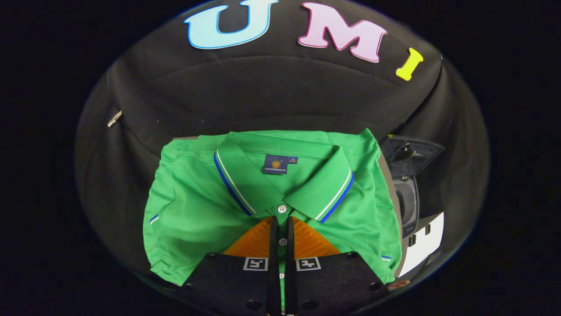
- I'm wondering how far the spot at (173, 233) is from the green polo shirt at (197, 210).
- It comes to 6 cm.
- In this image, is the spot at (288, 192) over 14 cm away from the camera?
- yes
